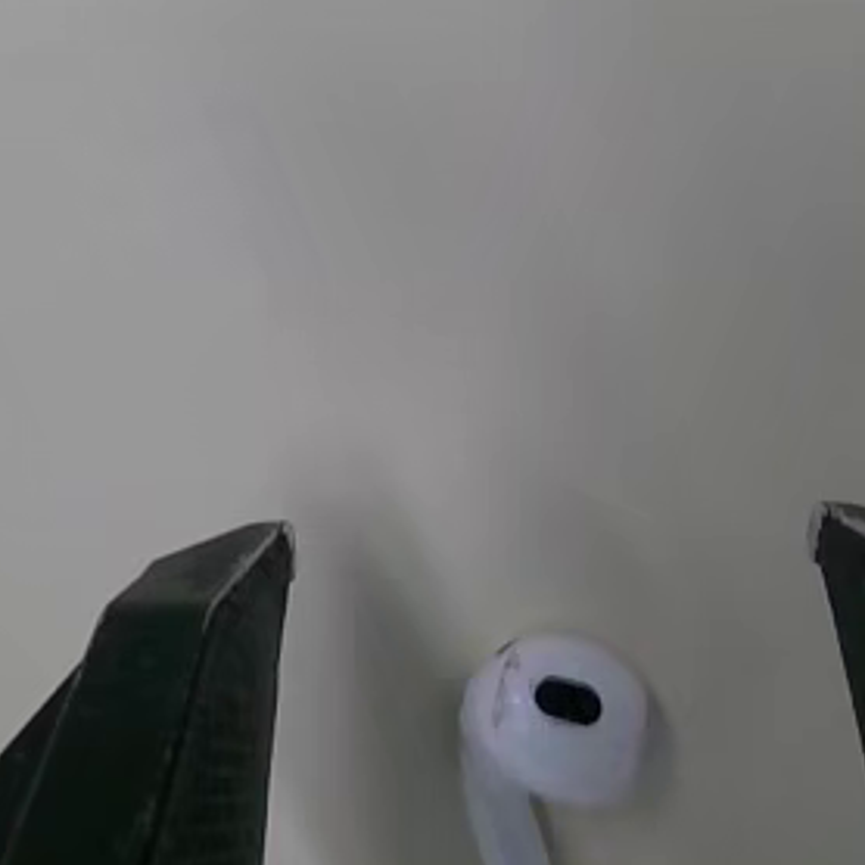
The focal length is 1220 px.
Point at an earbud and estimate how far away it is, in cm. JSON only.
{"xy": [555, 710], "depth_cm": 12.0}
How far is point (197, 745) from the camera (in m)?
0.071
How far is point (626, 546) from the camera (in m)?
0.119
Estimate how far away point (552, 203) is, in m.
0.119
